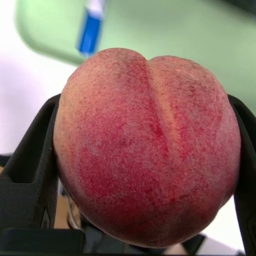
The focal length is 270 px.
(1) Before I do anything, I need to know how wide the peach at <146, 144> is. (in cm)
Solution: Approximately 6.1 cm.
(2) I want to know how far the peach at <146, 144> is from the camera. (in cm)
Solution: Approximately 7.3 cm.
